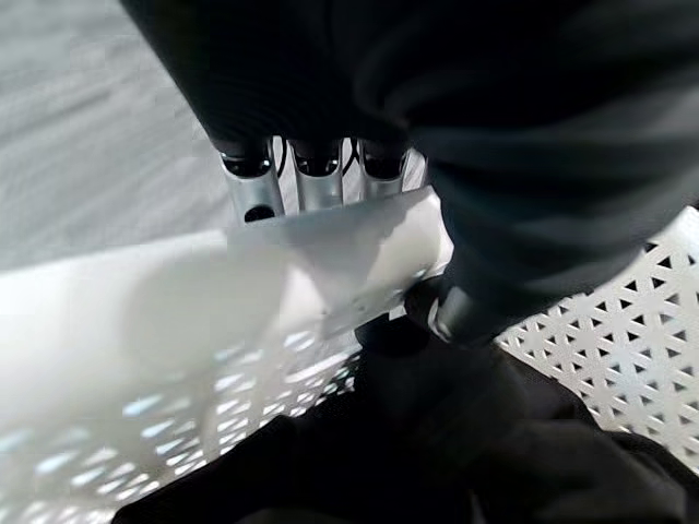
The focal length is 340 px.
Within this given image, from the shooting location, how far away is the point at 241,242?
0.242 feet

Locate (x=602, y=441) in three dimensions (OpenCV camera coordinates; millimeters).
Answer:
(94, 61, 129)

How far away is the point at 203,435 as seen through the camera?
0.12 meters

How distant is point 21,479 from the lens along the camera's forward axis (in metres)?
0.07

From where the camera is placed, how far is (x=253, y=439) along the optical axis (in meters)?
0.15

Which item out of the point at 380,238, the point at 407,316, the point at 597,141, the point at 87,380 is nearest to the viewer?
the point at 597,141

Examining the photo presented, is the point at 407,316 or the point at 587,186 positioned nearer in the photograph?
the point at 587,186

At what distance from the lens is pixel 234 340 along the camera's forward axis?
0.08 metres

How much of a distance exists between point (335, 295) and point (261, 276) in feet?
0.08

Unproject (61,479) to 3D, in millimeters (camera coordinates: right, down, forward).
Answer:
(-72, 49, 82)

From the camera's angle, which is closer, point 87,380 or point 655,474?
point 87,380

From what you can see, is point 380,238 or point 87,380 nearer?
point 87,380

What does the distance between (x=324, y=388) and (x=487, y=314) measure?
0.377 ft

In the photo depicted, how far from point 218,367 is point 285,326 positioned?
0.072ft

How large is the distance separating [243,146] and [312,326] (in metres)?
0.05

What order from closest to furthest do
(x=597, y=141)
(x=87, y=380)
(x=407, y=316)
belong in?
(x=597, y=141) → (x=87, y=380) → (x=407, y=316)

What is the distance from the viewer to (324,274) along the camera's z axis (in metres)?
0.08

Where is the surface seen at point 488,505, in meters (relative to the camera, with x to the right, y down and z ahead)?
(0.052, 0.088, 0.133)

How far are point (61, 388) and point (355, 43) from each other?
0.08 meters

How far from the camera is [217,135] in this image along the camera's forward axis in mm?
91

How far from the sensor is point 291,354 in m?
0.09

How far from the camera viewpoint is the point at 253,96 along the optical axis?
7.7 cm

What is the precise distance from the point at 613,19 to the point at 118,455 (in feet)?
0.45
